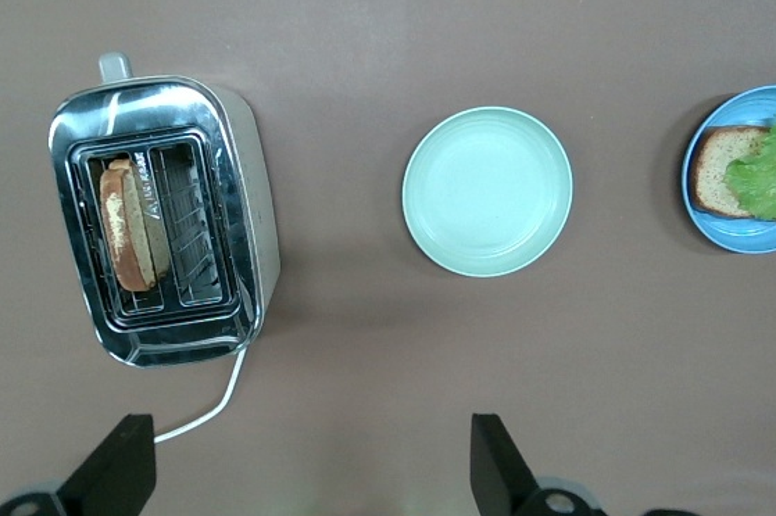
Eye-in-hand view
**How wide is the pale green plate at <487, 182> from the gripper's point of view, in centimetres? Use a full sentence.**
Edge to edge, the pale green plate at <487, 182> spans 20 centimetres.

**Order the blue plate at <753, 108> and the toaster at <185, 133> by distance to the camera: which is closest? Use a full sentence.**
Comparing how far the blue plate at <753, 108> and the toaster at <185, 133> are from the camera, the nearer is the toaster.

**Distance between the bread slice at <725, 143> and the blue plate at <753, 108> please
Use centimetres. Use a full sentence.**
The 3D distance between the bread slice at <725, 143> and the blue plate at <753, 108> comes to 6 centimetres.

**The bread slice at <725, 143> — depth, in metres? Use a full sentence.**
The distance between the lens and the bread slice at <725, 143> is 0.62 metres.

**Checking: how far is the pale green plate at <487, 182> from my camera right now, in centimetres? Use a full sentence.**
The range from the camera to the pale green plate at <487, 182> is 63 centimetres.

